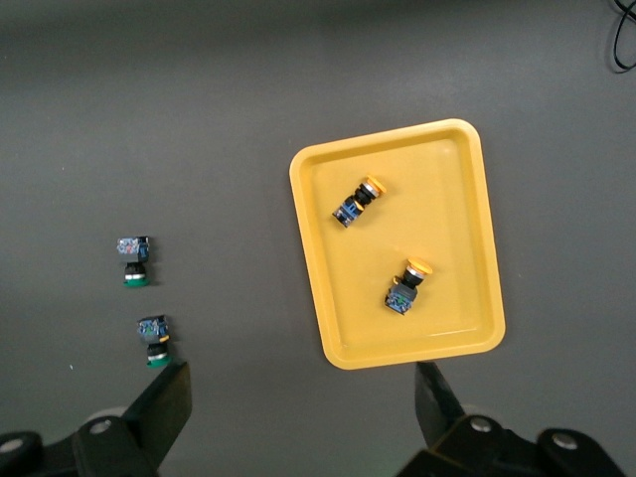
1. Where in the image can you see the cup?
I can't tell, because I don't see any cup.
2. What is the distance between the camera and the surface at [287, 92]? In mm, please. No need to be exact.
Around 564 mm
